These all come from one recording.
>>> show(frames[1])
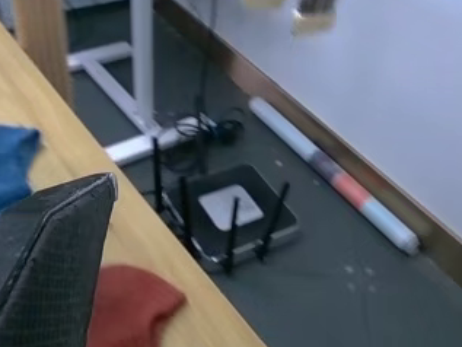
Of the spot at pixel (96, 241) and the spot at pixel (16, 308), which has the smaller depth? The spot at pixel (16, 308).
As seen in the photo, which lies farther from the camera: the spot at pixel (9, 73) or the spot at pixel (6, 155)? The spot at pixel (9, 73).
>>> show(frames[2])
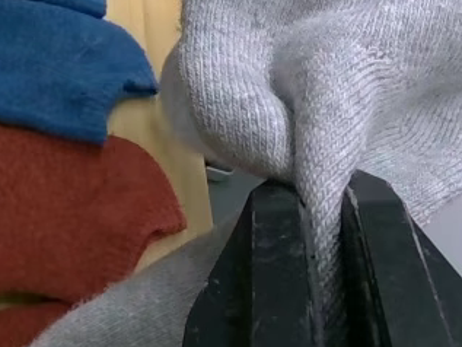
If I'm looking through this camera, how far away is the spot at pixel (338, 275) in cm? 8 cm.
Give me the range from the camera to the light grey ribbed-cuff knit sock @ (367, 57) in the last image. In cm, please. 10 cm.
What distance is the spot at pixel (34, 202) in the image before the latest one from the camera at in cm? 9 cm.
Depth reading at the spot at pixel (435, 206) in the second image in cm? 10 cm.
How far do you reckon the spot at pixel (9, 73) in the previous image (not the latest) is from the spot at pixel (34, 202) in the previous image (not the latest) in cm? 46 cm.
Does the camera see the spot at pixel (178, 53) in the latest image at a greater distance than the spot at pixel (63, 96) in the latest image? No.
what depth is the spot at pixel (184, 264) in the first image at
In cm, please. 37 cm.
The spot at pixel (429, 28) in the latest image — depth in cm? 10 cm.
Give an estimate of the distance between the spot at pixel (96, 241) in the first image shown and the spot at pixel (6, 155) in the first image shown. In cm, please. 36 cm.
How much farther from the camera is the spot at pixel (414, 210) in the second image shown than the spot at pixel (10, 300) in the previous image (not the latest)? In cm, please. 3 cm.
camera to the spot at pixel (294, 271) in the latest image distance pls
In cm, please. 7 cm.
